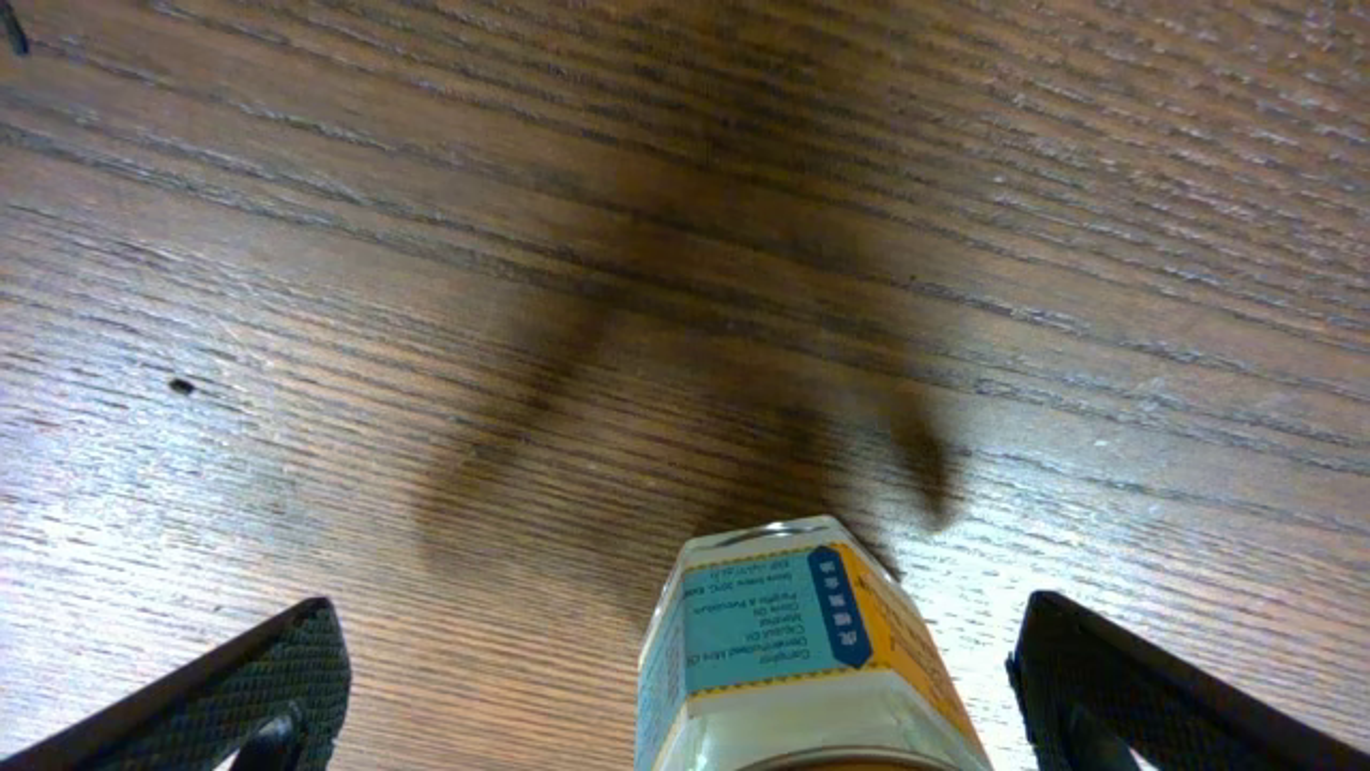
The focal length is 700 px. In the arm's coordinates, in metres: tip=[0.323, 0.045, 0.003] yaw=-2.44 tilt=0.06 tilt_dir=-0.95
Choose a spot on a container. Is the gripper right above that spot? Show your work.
Container: at (793, 673)
Going straight down, the gripper lands at: (681, 588)
Offset right in the picture ≈ 0.012 m
Offset up in the picture ≈ 0.010 m (measured in the arm's xy plane; from this camera angle, the point appears below the landing spot)
Picture right, in the arm's axes = (cos(yaw), sin(yaw)) = (cos(-2.44), sin(-2.44)) = (-0.764, -0.645)
Picture up, in the arm's axes = (-sin(yaw), cos(yaw)) = (0.645, -0.764)
Move = offset right × picture right + offset up × picture up = 0.012 × (-0.764, -0.645) + 0.010 × (0.645, -0.764) = (-0.003, -0.015) m
Goal = tip + move = (0.323, 0.045) + (-0.003, -0.015) = (0.320, 0.030) m
Length of the move = √((-0.003)² + (-0.015)²) = 0.015 m
Lined up (within 0.02 m)? 0.015 < 0.02, so yes
